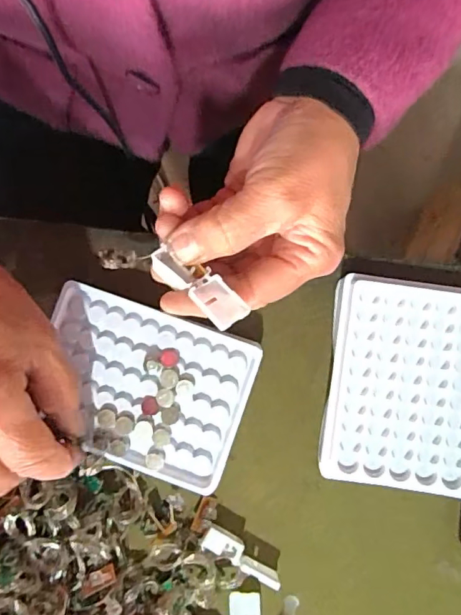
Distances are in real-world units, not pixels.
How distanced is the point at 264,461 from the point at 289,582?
0.077 metres

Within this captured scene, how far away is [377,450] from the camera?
1.006 feet

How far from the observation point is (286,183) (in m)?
0.225

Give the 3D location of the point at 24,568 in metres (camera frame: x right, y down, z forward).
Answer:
(-0.120, 0.151, 0.299)

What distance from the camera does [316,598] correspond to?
12.92 inches

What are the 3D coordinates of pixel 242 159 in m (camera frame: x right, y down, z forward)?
(0.007, -0.084, 0.277)

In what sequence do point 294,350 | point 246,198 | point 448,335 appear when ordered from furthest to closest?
point 294,350 → point 448,335 → point 246,198

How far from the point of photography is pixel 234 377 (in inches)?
12.18

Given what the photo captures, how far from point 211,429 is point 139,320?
0.081m

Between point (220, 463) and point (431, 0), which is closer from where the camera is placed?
point (431, 0)

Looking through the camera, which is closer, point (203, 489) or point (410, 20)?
point (410, 20)

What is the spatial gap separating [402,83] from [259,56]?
0.149 metres

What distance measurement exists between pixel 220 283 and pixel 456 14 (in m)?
0.184

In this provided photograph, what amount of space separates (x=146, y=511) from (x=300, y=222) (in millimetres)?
207

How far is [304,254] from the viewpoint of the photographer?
255 mm

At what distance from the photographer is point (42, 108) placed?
1.334 feet

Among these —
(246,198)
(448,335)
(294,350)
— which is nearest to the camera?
(246,198)

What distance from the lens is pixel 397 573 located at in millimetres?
325

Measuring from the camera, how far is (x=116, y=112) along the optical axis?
39.9 cm

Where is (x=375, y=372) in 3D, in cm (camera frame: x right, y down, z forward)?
(8.9, 3.9, 30.7)

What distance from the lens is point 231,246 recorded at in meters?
0.238

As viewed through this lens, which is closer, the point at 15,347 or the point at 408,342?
the point at 15,347

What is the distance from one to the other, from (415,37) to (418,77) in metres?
0.019
